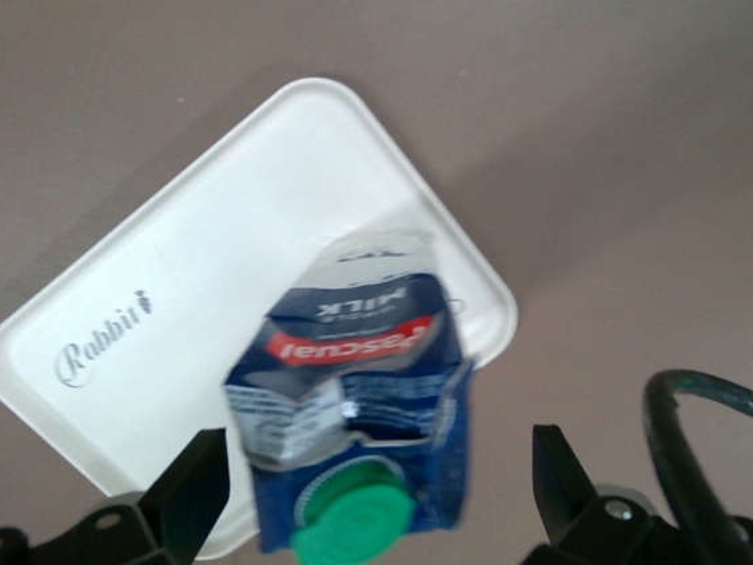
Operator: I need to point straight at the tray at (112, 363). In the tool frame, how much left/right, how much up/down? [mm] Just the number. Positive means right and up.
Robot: (-184, -36)
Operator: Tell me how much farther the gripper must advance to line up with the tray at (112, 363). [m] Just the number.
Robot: 0.17
